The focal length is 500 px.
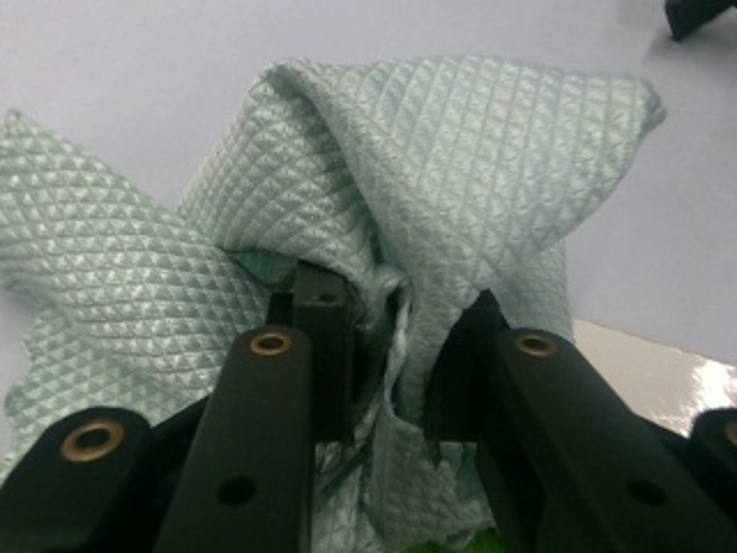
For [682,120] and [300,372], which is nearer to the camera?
[300,372]

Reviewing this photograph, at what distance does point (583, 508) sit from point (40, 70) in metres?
0.185

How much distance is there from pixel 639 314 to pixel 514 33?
103 millimetres

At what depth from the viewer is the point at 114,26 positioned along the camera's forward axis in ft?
0.532

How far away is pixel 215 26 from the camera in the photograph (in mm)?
165

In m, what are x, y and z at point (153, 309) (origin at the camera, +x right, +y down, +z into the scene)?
(-0.042, 0.007, 0.095)

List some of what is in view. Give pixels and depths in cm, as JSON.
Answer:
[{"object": "bunched green cloth", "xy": [431, 173], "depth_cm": 7.7}]

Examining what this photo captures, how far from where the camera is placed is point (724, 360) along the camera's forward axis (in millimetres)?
130

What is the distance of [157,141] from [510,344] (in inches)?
4.70

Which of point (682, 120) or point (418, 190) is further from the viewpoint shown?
point (682, 120)

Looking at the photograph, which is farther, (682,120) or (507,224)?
(682,120)

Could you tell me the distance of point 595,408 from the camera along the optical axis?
0.206 ft

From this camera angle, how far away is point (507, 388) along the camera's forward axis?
0.229 ft

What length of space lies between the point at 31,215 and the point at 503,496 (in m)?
0.099

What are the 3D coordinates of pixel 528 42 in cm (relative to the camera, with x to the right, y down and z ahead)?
(5.4, -7.9, 17.1)

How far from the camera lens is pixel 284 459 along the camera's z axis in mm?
53

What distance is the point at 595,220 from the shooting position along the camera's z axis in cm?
14.4

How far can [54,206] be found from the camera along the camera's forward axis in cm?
9.6
